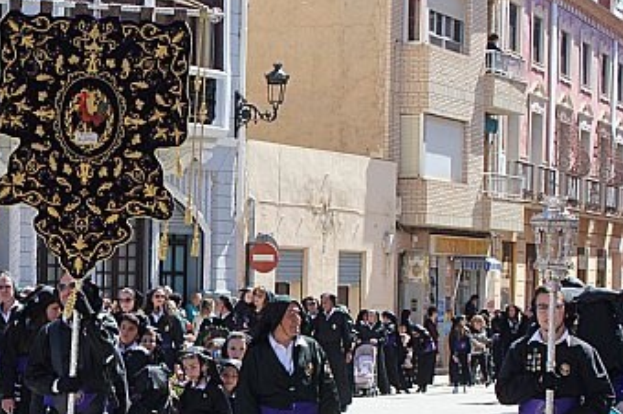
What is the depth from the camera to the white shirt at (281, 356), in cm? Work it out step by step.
Edge pixels: (292, 340), (292, 373)
Actual span across the line of sight ≈ 21.3 cm
Apparent span = 373 − 340 = 33 px
Focal length ≈ 1740 px
Distance from the camera = focal length × actual span ÷ apparent span = 1740 × 21.3 ÷ 33 = 1123.1 cm
